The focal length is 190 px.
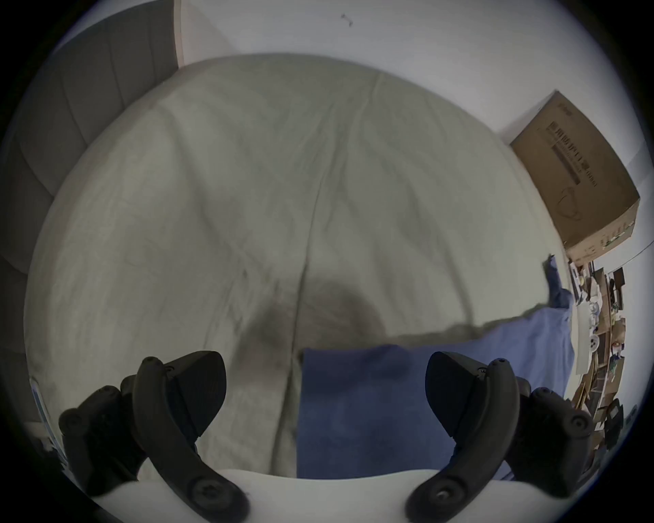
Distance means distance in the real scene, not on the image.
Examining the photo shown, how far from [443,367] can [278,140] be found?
0.231 meters

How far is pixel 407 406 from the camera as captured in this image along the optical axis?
10.6cm

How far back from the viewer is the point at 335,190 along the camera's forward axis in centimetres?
16.0

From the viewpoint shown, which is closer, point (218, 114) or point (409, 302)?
point (409, 302)

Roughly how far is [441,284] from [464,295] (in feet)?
0.104

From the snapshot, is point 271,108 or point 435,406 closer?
point 435,406

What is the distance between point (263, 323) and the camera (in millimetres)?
112

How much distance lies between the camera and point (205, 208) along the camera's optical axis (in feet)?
0.431

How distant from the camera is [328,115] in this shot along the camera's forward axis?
0.696 ft

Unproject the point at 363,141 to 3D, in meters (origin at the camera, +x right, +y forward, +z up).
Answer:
(0.043, 0.199, 0.144)

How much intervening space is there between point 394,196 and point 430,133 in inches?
8.64

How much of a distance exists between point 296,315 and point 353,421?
0.270ft

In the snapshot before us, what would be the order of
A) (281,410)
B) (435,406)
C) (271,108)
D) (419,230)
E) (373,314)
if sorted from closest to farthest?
(435,406), (281,410), (373,314), (419,230), (271,108)

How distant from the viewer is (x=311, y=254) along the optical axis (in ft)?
0.441

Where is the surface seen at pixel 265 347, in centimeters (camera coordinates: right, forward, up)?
(-3.8, 10.7, -5.2)

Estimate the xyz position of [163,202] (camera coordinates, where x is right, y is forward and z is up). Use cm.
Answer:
(-14.6, 12.6, 5.3)

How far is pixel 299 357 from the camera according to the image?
0.109 m

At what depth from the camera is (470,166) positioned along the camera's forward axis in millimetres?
251

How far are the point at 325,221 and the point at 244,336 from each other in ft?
0.328

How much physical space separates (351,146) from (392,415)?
0.253 metres

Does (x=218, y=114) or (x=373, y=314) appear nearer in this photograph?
(x=373, y=314)

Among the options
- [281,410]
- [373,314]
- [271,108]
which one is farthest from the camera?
[271,108]

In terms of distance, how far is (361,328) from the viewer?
0.122 metres
